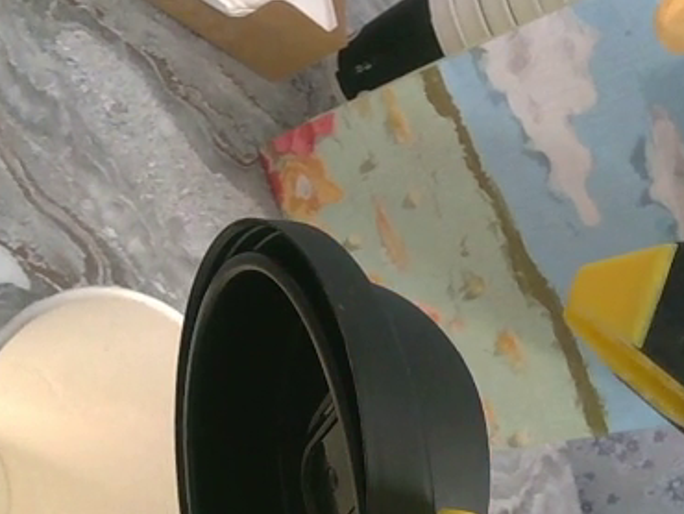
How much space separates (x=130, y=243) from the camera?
34.0 cm

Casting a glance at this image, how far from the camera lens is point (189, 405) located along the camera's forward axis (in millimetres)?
153

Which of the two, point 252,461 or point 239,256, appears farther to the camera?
point 252,461

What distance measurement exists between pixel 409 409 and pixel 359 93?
1.498ft

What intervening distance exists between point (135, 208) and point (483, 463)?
27.4 cm

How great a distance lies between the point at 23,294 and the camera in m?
0.29

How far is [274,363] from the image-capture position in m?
0.15

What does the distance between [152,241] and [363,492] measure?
11.28 inches

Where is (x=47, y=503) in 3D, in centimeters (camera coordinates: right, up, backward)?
(-10.5, -8.8, -26.1)

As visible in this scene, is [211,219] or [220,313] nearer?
[220,313]

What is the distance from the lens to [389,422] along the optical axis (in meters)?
0.09

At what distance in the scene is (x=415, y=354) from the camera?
0.11m

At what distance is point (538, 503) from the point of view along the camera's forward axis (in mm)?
633

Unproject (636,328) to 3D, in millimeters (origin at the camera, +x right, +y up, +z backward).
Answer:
(92, -22, -220)

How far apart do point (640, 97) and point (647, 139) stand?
0.02 metres

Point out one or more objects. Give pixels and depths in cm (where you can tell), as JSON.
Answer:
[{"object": "black lid", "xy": [329, 403]}, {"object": "open green cup", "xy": [15, 468], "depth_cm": 26.3}]

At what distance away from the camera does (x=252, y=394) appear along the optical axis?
154 mm
